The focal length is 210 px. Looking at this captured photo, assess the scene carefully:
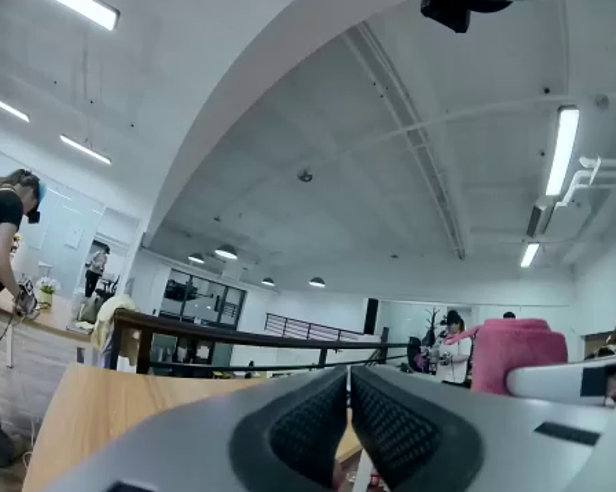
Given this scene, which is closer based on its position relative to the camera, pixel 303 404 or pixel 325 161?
pixel 303 404

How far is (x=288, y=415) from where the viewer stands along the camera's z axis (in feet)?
0.204

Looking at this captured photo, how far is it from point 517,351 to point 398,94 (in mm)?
2515

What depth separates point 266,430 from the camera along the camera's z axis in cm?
5.2

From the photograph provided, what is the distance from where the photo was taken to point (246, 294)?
6798 millimetres

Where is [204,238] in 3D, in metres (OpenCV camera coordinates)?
(-3.401, -0.273, 6.642)

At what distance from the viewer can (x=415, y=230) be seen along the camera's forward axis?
4.132 metres

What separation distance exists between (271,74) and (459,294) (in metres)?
5.352

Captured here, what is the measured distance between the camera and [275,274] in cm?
733.6

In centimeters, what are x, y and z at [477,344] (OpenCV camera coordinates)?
(14.3, 8.4, 12.9)

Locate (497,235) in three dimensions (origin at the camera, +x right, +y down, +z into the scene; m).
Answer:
(3.827, -0.284, 3.205)

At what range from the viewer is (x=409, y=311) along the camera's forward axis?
5229mm

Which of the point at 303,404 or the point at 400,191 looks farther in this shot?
the point at 400,191

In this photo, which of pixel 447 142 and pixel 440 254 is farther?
pixel 440 254

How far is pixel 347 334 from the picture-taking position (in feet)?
18.717

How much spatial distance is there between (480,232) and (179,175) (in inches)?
195.55

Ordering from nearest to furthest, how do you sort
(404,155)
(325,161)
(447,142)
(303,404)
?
(303,404) → (447,142) → (404,155) → (325,161)

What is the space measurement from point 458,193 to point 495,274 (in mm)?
2662

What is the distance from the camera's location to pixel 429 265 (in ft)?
15.820

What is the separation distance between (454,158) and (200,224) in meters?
6.362

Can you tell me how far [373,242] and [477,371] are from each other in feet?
17.329

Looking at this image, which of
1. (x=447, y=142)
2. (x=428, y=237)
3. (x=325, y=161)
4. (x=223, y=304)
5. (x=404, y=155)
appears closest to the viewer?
(x=447, y=142)

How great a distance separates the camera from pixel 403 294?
498.5cm
